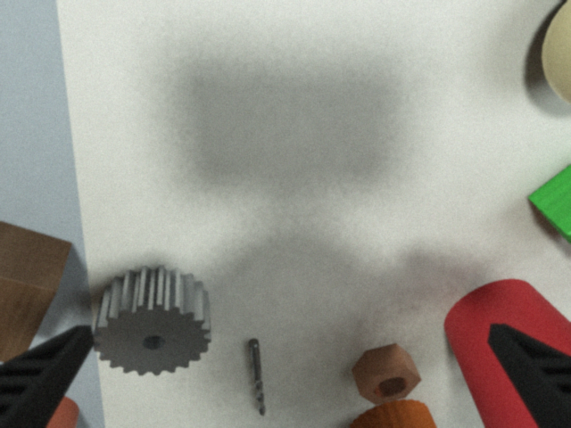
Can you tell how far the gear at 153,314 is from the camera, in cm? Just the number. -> 17.3
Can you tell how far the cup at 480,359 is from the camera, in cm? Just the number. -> 21.5
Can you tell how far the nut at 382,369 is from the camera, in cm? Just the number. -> 24.3
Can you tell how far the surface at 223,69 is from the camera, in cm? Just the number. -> 14.1
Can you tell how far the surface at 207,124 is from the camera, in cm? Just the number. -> 15.2
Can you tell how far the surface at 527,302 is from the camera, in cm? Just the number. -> 22.1
